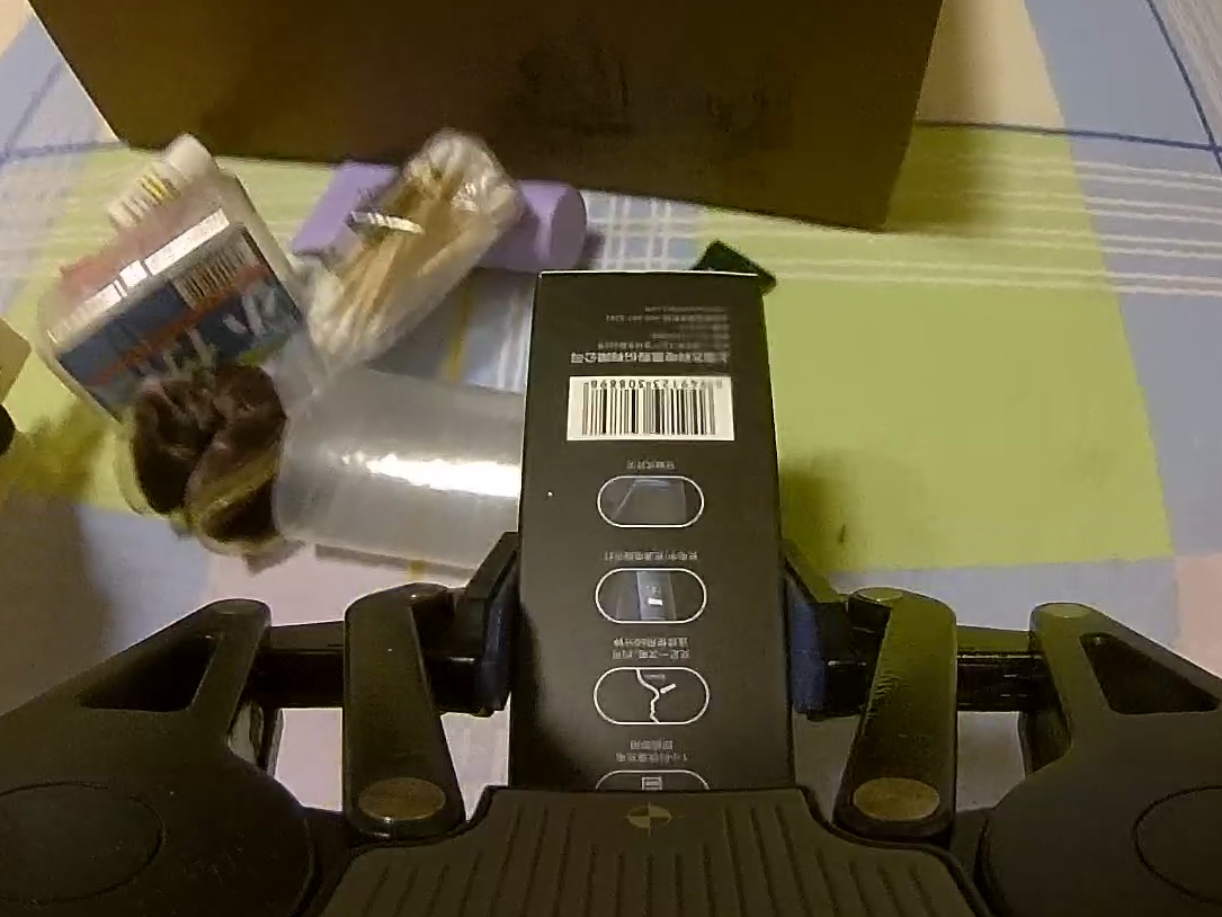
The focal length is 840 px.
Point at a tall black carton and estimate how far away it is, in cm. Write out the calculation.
Pixel: (651, 523)
Edges: (520, 531), (778, 531)
Span in the image = 778 - 520 = 258 px
Real span ≈ 3.8 cm
Distance from the camera = focal length * real span / span in the image = 840 * 3.8 / 258 = 12.4 cm
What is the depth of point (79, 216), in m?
0.315
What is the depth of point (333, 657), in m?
0.087
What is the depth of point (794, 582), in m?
0.115
